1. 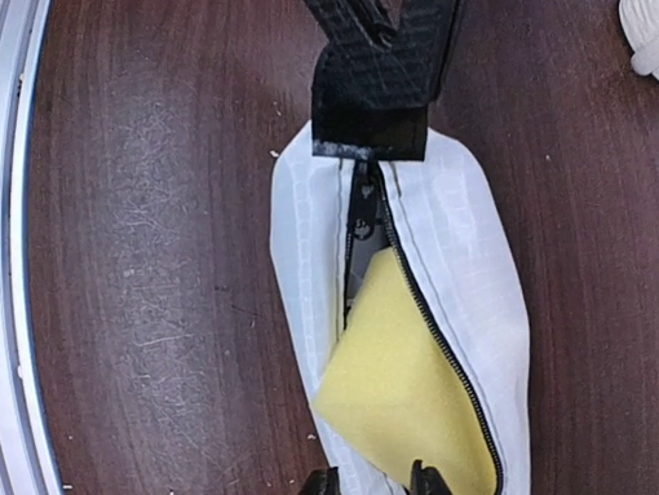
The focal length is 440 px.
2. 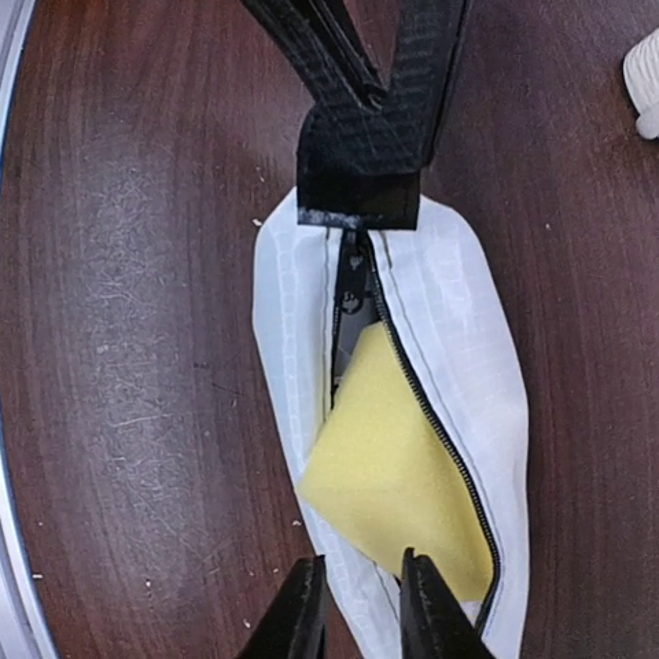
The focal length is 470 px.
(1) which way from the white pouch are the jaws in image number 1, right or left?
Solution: Left
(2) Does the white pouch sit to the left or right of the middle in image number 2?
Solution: Right
